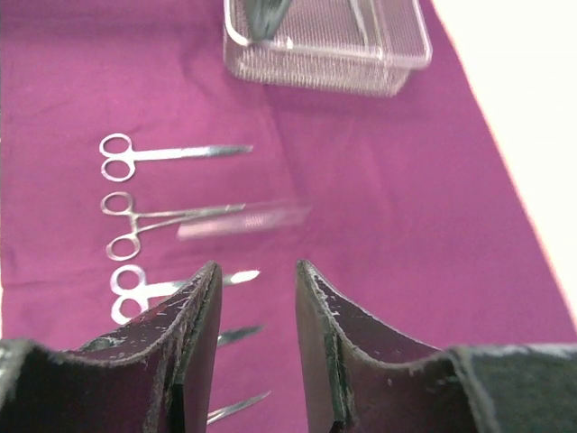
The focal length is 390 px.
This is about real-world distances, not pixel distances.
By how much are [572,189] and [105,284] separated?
0.607m

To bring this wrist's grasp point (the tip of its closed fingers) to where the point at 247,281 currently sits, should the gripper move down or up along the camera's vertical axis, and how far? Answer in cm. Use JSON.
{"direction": "down", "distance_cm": 4.3}

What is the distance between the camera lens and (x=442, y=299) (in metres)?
0.435

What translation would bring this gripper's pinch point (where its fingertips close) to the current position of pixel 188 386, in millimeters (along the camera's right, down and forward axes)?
(-9, 15, -67)

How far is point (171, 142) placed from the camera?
417 mm

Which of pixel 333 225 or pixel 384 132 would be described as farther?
pixel 384 132

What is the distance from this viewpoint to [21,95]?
39.0 cm

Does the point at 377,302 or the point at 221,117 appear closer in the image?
the point at 377,302

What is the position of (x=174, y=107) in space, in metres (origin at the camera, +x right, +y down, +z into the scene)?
(-0.129, -0.123, 0.434)

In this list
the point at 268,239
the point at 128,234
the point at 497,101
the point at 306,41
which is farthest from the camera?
the point at 497,101

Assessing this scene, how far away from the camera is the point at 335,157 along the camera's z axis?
467 millimetres

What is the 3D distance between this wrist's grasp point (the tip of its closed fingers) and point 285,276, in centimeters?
25.1

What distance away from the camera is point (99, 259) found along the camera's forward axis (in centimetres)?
35.3

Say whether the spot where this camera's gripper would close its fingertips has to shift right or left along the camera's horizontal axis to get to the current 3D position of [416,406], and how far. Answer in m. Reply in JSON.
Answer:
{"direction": "right", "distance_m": 0.026}

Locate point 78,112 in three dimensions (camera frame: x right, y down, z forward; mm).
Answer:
(-223, -110, 400)

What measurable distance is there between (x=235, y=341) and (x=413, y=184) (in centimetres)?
28.2

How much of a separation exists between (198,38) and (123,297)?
1.069 feet

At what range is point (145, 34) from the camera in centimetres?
46.0

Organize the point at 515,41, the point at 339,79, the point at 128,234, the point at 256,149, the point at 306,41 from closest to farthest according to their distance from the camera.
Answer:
the point at 128,234 < the point at 256,149 < the point at 339,79 < the point at 306,41 < the point at 515,41

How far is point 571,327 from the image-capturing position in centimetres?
46.8

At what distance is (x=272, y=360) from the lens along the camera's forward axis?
1.190 ft

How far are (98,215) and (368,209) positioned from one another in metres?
0.288

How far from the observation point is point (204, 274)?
0.126m

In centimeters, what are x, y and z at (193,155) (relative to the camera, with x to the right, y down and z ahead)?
(-10.3, -6.6, 41.7)

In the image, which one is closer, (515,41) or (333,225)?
(333,225)

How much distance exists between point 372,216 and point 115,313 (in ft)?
0.943

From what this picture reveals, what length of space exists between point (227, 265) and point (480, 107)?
0.432 metres
